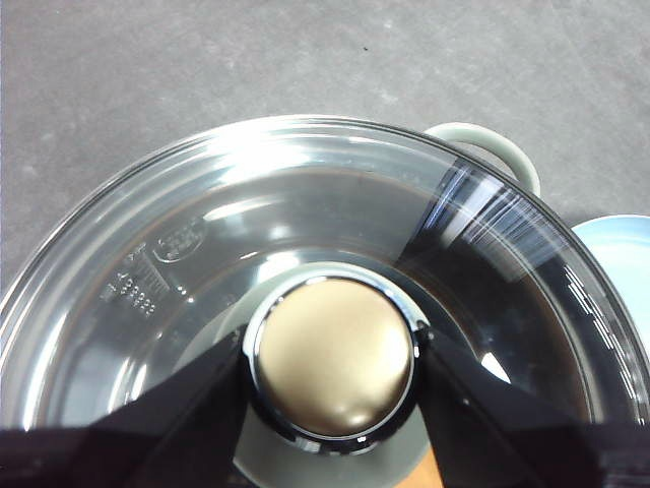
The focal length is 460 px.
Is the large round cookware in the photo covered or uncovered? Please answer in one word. Covered
Checking: how far is the point at [206, 48] from my camera right now in inches? Reply in plain English. 16.6 inches, roughly.
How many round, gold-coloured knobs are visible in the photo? One knob
i need the depth for the point at [105, 357]
Measure in inches. Reply in plain English. The depth is 7.8 inches.
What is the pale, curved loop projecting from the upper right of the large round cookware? A handle
Tell me how far into the scene the lid seen at [203, 245] sits, measured from the camera. Measure in inches. Reply in plain English. The lid seen at [203, 245] sits about 8.8 inches away.
